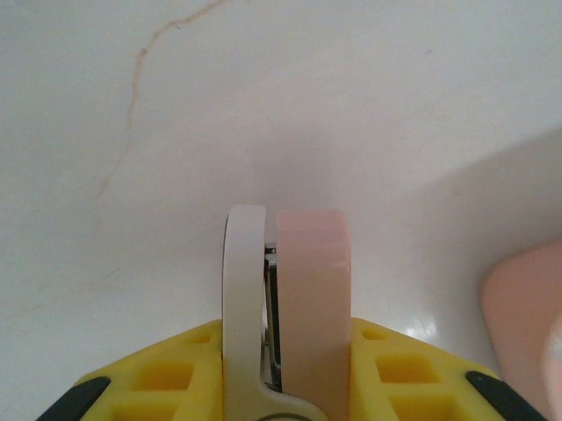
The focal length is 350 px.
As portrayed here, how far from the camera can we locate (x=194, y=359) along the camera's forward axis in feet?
0.228

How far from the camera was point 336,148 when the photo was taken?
122mm

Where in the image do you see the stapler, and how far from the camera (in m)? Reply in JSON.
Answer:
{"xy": [312, 298], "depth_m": 0.071}

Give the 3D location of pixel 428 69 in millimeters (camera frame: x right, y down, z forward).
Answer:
(50, -48, 117)

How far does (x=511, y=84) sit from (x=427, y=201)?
48mm

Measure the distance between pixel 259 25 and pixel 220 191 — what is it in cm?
5.8

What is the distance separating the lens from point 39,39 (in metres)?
0.119

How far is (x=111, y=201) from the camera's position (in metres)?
0.127

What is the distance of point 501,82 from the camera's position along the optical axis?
11.7 cm

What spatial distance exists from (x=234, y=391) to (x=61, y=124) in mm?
111

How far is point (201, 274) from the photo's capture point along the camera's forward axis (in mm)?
130

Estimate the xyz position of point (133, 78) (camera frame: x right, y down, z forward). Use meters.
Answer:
(-0.052, -0.046, 0.120)

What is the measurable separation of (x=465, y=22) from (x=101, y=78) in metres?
0.127

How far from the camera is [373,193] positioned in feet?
0.407

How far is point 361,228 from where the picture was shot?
12.6cm
